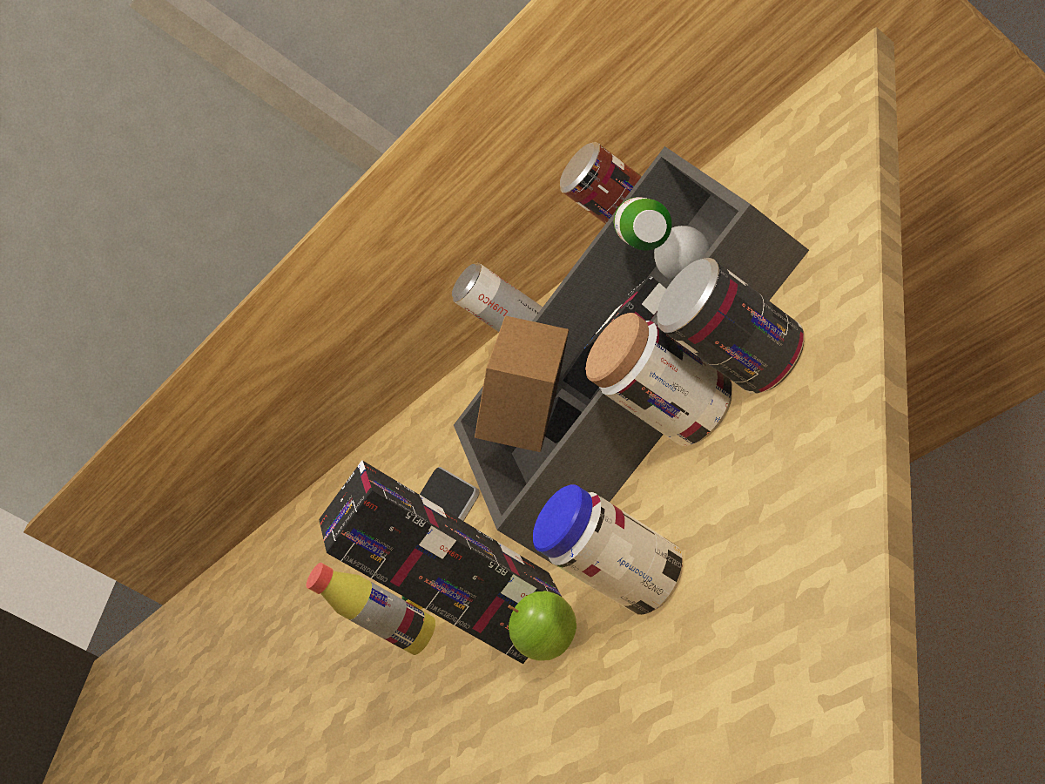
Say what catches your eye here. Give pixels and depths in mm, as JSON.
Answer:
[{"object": "box", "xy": [429, 556], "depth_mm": 1240}, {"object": "ball", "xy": [680, 250], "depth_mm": 1389}]

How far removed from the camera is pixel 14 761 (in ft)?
8.018

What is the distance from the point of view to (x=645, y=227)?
51.41 inches

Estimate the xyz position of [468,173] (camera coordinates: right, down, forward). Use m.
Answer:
(-0.071, -0.290, 1.868)

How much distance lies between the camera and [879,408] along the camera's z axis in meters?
1.065

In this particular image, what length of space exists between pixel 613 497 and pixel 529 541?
8.9 centimetres

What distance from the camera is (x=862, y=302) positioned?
3.810 feet

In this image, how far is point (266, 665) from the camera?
1855mm

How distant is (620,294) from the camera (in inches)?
60.11

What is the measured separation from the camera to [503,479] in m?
1.447

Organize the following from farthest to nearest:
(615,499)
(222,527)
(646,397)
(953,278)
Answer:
(222,527) > (953,278) > (615,499) > (646,397)

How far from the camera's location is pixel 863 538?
998mm

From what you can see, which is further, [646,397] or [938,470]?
[938,470]

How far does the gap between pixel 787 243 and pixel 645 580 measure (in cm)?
34.6

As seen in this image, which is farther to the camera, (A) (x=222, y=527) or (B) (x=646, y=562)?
(A) (x=222, y=527)

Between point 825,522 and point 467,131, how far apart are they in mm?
936

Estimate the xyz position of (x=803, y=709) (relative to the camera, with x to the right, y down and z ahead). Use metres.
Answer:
(0.191, 0.216, 0.953)

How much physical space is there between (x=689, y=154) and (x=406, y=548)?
2.545ft
